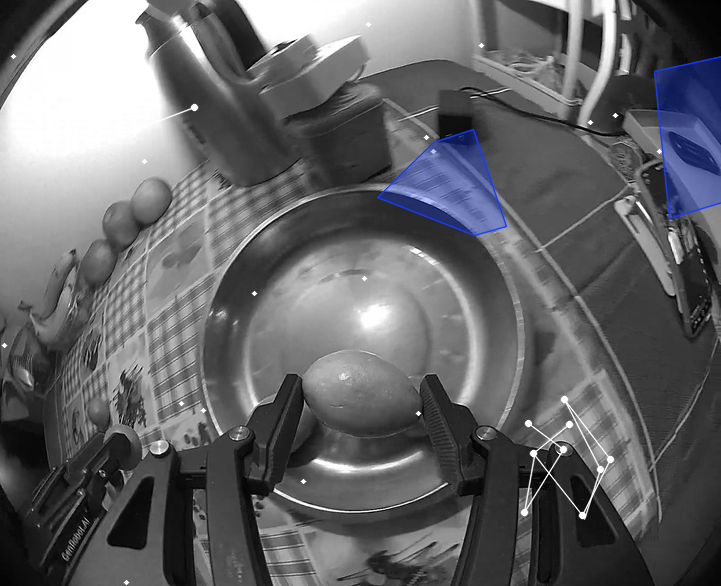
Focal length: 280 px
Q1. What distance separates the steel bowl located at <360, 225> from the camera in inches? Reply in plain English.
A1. As far as I can tell, the steel bowl located at <360, 225> is 8.5 in from the camera.

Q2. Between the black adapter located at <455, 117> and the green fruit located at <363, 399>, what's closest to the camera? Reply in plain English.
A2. Looking at the black adapter located at <455, 117> and the green fruit located at <363, 399>, what sits nearer the lens is the green fruit.

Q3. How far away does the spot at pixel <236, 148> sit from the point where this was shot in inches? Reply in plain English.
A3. From the viewpoint of this photo, the spot at pixel <236, 148> is 9.5 in away.

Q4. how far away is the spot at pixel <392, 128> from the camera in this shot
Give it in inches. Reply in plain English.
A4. From the lens, the spot at pixel <392, 128> is about 10.7 in away.

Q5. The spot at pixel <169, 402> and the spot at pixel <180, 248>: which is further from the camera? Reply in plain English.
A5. When the spot at pixel <169, 402> and the spot at pixel <180, 248> are compared by camera distance, the farther is the spot at pixel <180, 248>.

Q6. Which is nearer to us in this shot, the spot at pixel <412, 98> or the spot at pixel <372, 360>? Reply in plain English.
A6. Weighing the spot at pixel <412, 98> against the spot at pixel <372, 360> for camera distance, the nearer is the spot at pixel <372, 360>.

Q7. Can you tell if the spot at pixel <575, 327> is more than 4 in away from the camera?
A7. yes

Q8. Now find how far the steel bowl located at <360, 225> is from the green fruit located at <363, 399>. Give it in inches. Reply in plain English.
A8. The direct distance between the green fruit located at <363, 399> and the steel bowl located at <360, 225> works out to 6.0 in.

